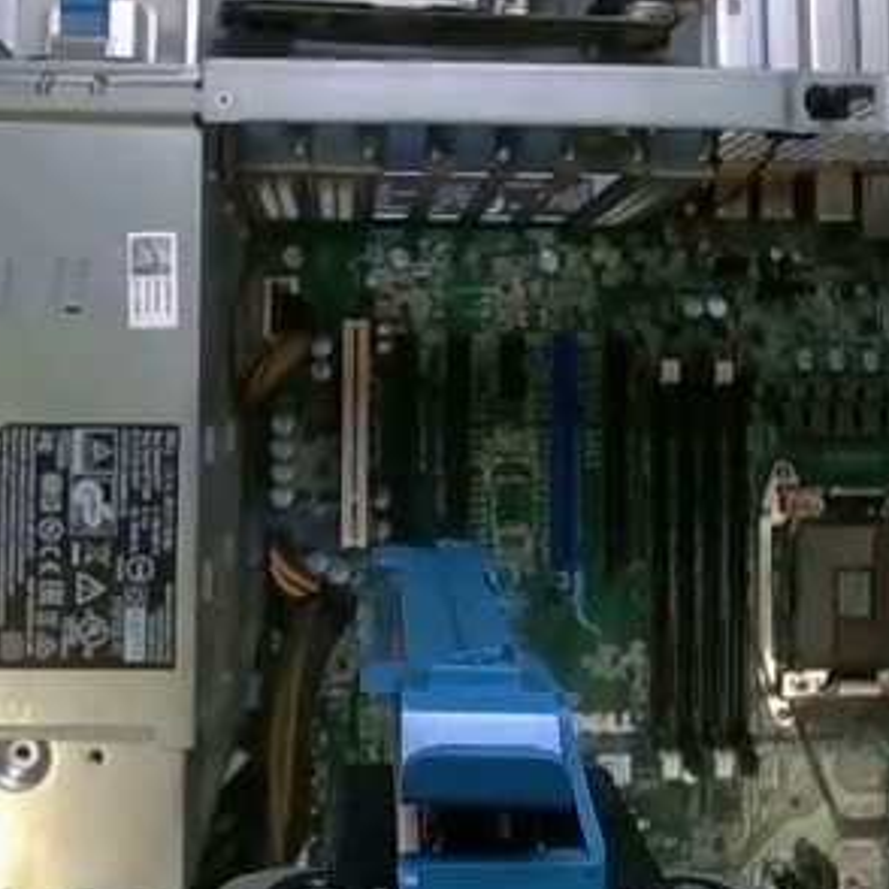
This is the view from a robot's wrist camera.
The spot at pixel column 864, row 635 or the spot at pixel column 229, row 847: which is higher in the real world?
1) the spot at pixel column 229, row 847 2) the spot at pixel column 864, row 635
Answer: 1)
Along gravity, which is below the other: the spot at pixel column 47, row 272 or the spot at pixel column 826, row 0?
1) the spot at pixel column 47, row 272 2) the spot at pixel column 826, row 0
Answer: 2)
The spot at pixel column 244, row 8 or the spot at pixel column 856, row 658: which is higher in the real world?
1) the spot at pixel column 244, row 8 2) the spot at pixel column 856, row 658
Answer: 1)
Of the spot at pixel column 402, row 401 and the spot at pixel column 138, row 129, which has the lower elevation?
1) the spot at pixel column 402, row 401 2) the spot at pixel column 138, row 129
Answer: 1)
